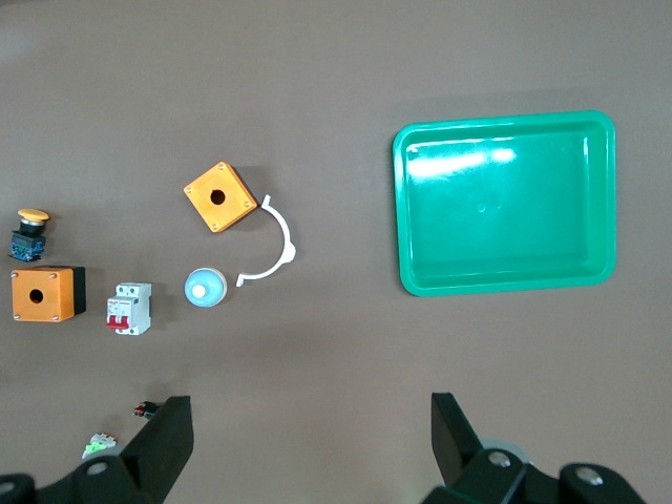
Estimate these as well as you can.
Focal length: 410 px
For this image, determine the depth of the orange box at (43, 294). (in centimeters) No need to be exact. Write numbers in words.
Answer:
sixty centimetres
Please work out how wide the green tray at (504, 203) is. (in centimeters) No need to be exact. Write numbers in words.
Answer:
thirty-four centimetres
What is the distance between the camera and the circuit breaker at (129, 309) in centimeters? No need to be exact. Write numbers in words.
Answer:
sixty centimetres
